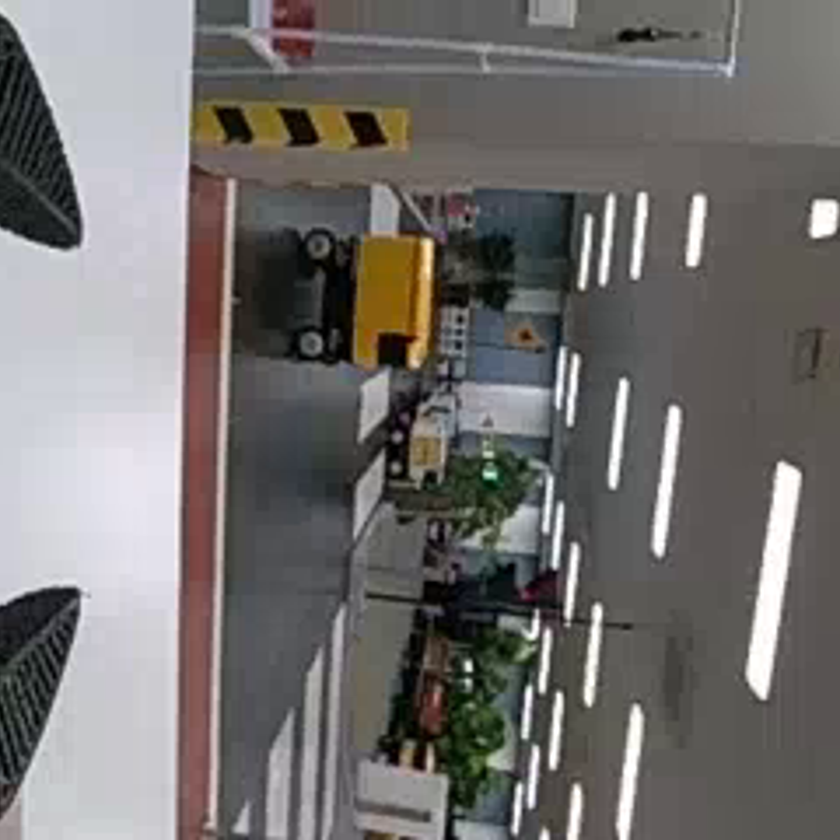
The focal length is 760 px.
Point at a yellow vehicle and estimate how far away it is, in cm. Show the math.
Location: (372, 271)
Opposite edges: (361, 365), (370, 236)
Size in pixels = √((370 − 361)² + (365 − 236)²) = 129 px
Actual size ≈ 71.2 cm
Depth = focal length × actual size ÷ size in pixels = 760 × 71.2 ÷ 129 = 419.5 cm
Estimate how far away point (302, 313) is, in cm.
447.4
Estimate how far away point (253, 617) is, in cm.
388.7
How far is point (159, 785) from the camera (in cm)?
67.8
